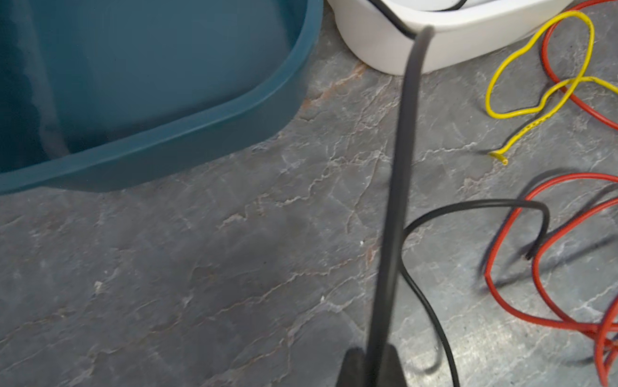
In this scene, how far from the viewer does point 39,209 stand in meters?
0.19

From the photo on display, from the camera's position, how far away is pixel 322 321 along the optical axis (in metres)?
0.17

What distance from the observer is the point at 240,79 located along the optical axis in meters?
0.19

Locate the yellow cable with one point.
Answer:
[589, 50]

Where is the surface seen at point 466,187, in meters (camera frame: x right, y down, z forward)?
(0.092, -0.003, 0.172)

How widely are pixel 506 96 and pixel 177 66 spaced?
19.5 cm

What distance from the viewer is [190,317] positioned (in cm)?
17.5

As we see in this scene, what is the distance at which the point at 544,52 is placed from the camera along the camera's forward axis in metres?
0.18

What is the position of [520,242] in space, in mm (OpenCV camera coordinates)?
(121, 26, 164)

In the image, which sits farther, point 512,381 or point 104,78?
point 104,78

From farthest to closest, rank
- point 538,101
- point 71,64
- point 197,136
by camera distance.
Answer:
point 71,64 > point 538,101 > point 197,136

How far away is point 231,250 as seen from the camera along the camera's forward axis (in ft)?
0.58

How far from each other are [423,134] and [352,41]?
0.207 ft

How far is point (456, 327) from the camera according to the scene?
0.16m

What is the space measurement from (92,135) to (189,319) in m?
0.10

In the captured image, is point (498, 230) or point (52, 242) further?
point (52, 242)

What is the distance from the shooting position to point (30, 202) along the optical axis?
191mm

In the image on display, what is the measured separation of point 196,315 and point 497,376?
16.0 centimetres
